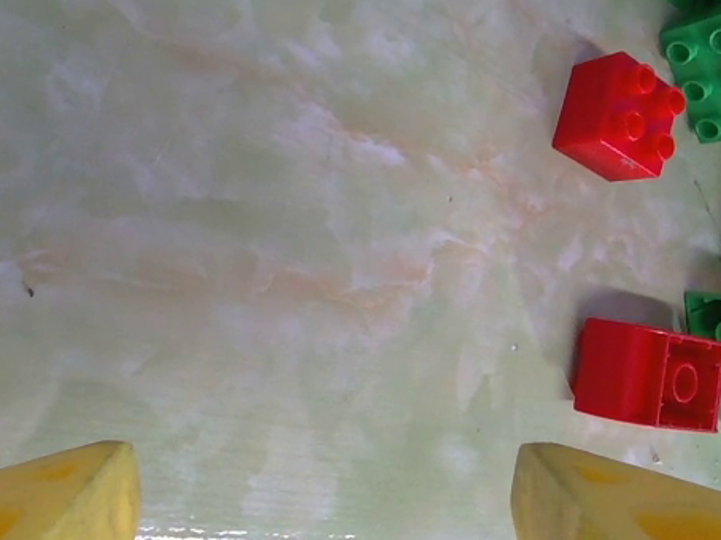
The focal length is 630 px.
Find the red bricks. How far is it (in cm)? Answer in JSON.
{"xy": [620, 113], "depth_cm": 19.4}
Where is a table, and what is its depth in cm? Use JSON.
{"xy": [207, 177], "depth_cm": 15.7}
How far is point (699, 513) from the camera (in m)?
0.069
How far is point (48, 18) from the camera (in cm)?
14.1
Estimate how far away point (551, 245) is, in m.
0.210
